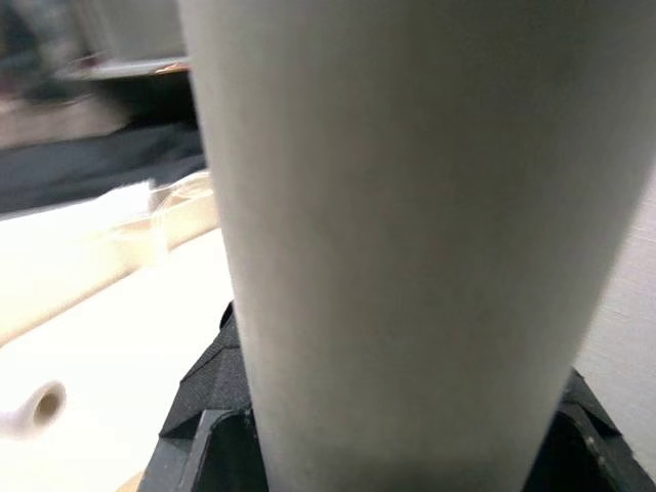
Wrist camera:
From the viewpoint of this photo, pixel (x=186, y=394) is 6.5 cm away.
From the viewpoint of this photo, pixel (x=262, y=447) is 6.4 cm away.
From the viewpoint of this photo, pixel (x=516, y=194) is 4.1 cm away.
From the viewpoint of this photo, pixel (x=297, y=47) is 3.8 cm away.
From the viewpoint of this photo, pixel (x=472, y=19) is 3.5 cm away.
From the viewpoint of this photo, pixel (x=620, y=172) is 4.3 cm away.
